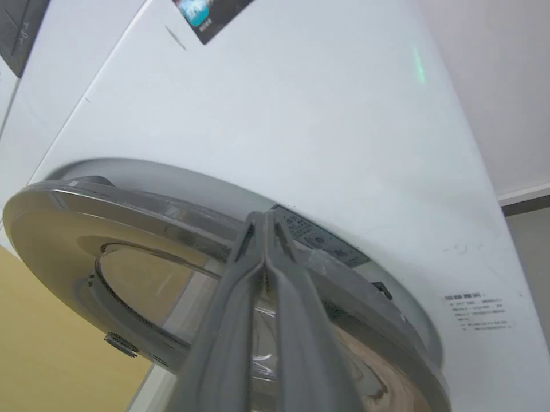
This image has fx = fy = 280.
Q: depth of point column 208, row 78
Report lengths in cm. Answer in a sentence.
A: Measured from the camera, point column 208, row 78 is 13.1 centimetres away.
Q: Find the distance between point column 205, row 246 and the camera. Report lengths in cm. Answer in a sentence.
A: In camera coordinates, point column 205, row 246 has a depth of 13.7 centimetres.
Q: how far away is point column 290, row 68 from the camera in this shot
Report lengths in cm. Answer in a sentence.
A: From where the picture was taken, point column 290, row 68 is about 11.8 centimetres away.
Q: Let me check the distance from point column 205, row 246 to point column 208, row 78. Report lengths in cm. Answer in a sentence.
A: A string stretched from point column 205, row 246 to point column 208, row 78 would measure 8.1 centimetres.
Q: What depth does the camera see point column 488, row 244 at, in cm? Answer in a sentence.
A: From the lens, point column 488, row 244 is about 14.8 centimetres away.
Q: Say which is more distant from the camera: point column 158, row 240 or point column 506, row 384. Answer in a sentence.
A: Between point column 158, row 240 and point column 506, row 384, the more distant from the lens is point column 506, row 384.
